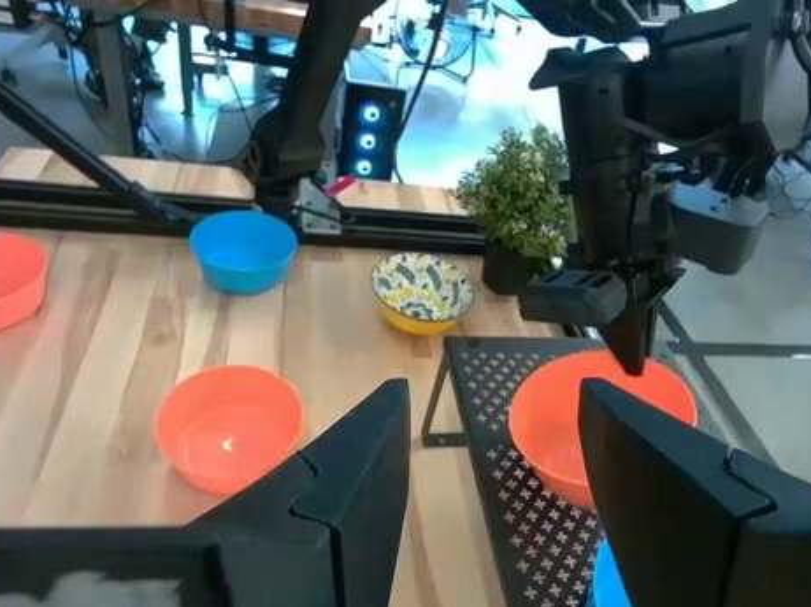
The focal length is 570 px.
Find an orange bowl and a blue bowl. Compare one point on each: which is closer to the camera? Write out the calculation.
Orange bowl: pixel (548, 397), depth ≈ 40.7 cm
Blue bowl: pixel (243, 242), depth ≈ 70.3 cm
Comparison: 40.7 < 70.3
Answer: orange bowl
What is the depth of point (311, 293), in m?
0.692
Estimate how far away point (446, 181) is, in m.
2.855
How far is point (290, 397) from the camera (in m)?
0.516
